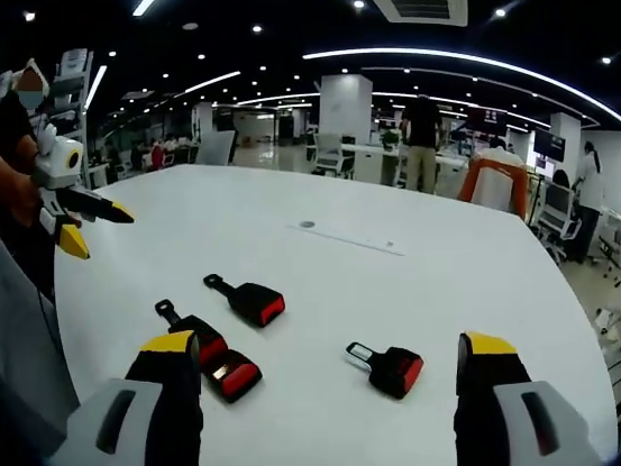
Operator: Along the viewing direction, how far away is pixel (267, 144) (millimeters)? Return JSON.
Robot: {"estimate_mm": 5818}
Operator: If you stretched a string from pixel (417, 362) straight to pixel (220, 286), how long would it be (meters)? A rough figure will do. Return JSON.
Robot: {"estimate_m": 0.31}
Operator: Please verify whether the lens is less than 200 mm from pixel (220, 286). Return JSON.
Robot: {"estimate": false}
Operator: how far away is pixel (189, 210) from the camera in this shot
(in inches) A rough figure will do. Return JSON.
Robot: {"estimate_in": 29}
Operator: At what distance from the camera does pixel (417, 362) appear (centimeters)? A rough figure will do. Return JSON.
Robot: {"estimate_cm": 21}
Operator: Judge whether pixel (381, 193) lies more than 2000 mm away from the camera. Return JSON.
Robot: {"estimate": false}
